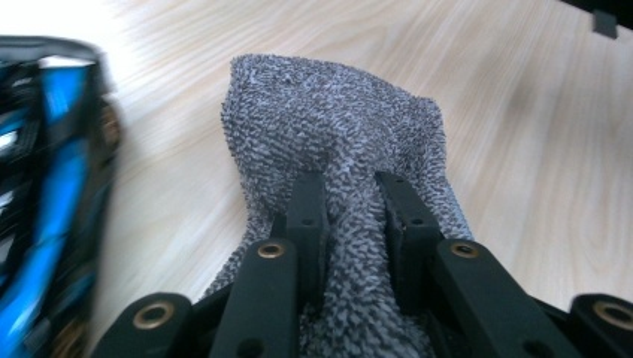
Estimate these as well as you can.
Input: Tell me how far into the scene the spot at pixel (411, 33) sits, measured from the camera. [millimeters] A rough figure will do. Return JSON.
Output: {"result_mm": 247}
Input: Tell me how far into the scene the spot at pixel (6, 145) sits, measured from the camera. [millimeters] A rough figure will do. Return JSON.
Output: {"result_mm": 105}
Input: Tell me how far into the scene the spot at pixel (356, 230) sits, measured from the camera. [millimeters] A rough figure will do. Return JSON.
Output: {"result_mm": 73}
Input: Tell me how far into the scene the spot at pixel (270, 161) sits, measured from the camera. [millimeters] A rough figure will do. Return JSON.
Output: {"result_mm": 91}
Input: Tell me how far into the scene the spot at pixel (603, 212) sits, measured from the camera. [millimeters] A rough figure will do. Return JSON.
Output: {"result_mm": 176}
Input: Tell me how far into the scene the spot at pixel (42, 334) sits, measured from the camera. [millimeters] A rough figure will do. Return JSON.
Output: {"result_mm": 90}
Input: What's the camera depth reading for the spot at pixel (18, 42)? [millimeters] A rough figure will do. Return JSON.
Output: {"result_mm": 132}
